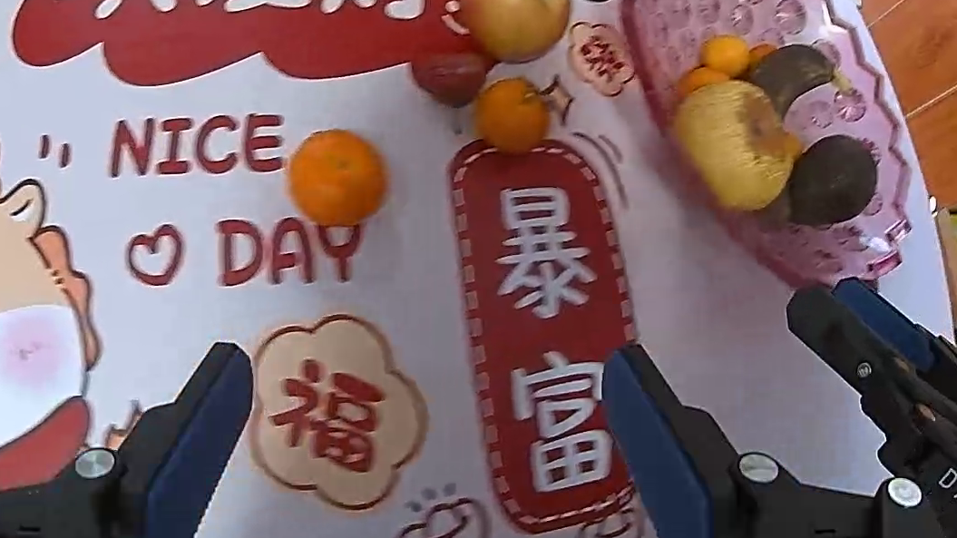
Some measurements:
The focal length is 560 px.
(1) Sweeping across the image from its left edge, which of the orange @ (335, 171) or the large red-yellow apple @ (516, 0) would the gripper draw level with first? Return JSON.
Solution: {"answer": "the orange"}
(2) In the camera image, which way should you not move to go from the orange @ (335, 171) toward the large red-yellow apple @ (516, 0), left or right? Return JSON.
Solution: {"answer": "left"}
